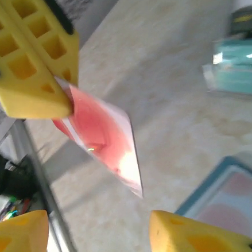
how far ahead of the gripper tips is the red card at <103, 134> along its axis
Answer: 2.6 centimetres
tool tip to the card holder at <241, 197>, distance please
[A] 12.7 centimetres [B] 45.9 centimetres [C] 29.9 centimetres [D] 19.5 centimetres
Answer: D
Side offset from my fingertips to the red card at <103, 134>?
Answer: right 0.2 centimetres
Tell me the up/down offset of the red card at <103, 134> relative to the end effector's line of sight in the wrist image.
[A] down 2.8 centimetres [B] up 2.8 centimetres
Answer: B
